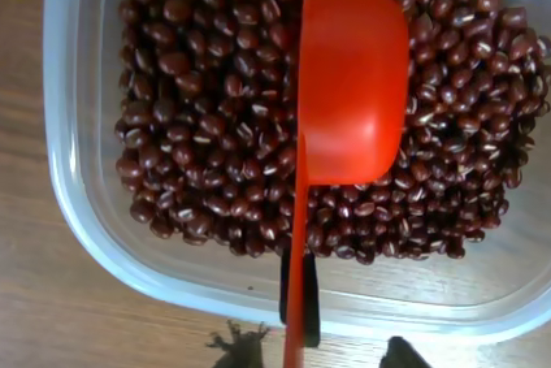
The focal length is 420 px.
If the red scoop at (351, 85) were turned to face the red-brown beans at (203, 122), would it be facing to the right or left in the photo?
left
If the red-brown beans at (203, 122) were spun around to face directly toward the red scoop at (351, 85), which side of the picture would it be facing, left or right?
right
